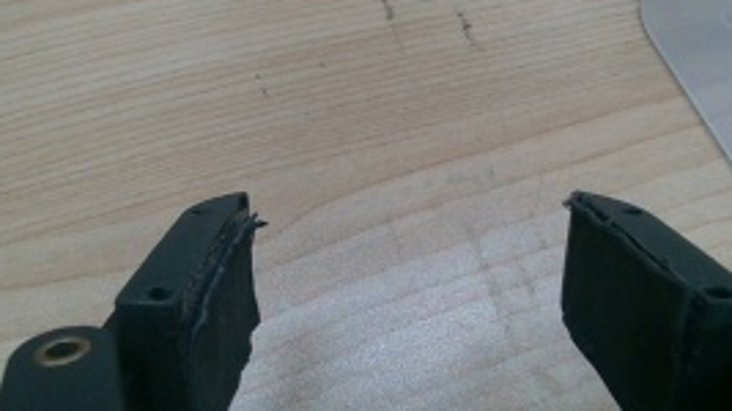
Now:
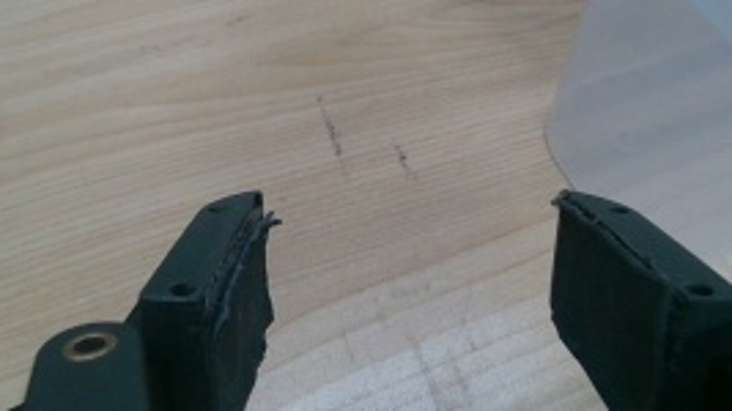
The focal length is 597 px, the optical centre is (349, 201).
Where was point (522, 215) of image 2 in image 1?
[607, 99]
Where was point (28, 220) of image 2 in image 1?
[25, 74]
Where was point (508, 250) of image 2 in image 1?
[590, 138]
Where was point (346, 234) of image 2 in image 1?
[396, 108]
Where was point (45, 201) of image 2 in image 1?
[45, 53]
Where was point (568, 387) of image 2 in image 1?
hidden
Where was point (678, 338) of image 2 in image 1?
on the gripper
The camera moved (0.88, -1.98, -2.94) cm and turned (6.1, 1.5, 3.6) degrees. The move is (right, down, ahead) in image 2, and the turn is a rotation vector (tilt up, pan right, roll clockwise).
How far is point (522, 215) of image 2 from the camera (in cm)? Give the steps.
Same point in image 1: (607, 99)
Lens distortion: small
With the camera's turn undone = (607, 99) rotated by (-6.1, -1.5, -3.6) degrees = (581, 149)
Shift in y = 149 − 215 = -66 px
Pixels from centre = 149 − 201 = -52 px
Depth = (focal length × move down − pixels from centre × move ahead) / shift = (597 × (-1.98) − (-52) × (-2.94)) / (-66) = (-1182.06 − 152.88) / (-66) = -1334.94 / (-66) = 20.2 cm
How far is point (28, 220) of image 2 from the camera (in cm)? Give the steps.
Same point in image 1: (25, 74)
Lens distortion: small
With the camera's turn undone = (25, 74) rotated by (-6.1, -1.5, -3.6) degrees = (4, 159)
Shift in y = 159 − 220 = -61 px
Pixels from centre = 159 − 201 = -42 px
Depth = (focal length × move down − pixels from centre × move ahead) / shift = (597 × (-1.98) − (-42) × (-2.94)) / (-61) = (-1182.06 − 123.48) / (-61) = -1305.54 / (-61) = 21.4 cm
